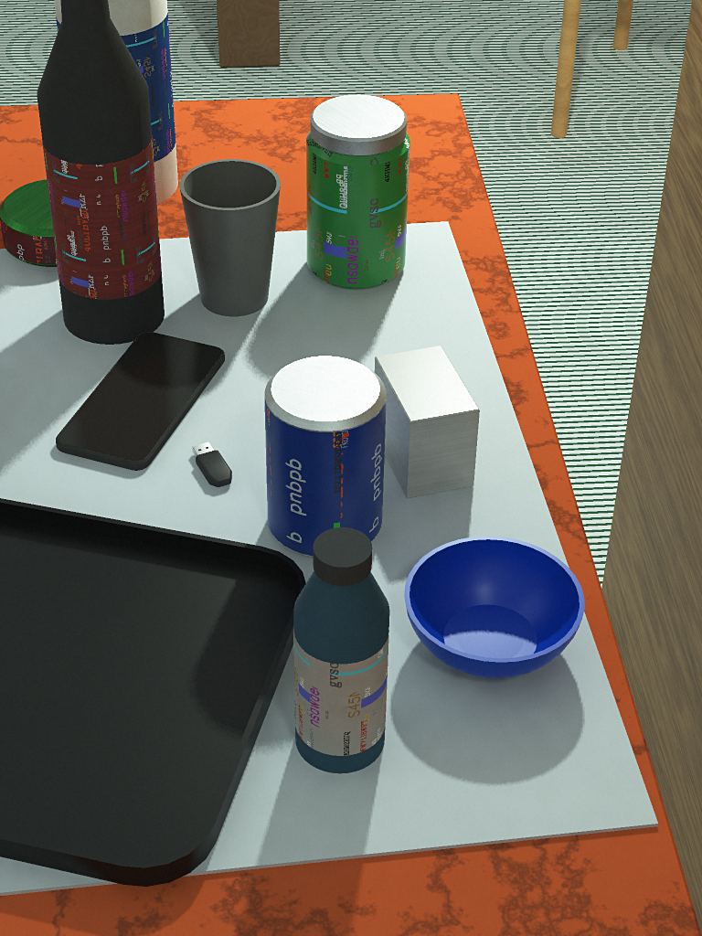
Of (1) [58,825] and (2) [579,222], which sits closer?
(1) [58,825]

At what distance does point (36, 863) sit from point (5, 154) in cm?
76.7

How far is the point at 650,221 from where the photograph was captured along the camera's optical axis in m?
2.659

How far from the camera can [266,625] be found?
990 millimetres

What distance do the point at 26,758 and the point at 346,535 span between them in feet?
0.749

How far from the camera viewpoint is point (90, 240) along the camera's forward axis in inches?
45.61

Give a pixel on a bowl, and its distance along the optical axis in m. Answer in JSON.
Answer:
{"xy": [494, 605], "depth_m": 1.004}

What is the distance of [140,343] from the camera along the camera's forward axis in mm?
1203

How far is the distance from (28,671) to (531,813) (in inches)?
11.89

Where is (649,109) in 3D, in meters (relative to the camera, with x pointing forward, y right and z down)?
(2.957, 0.537, -0.646)

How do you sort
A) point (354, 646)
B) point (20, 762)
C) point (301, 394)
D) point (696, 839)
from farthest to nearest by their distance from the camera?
point (696, 839), point (301, 394), point (20, 762), point (354, 646)

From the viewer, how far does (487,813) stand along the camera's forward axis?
0.887 m

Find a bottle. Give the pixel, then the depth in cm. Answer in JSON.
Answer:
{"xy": [341, 656], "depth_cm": 84.7}

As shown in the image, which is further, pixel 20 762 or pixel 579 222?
pixel 579 222

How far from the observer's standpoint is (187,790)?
2.928 feet

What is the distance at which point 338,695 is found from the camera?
866mm

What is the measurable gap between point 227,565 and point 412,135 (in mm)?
585

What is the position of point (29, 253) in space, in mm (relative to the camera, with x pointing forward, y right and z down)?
(1285, -251, -168)

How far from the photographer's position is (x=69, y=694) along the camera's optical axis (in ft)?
3.100
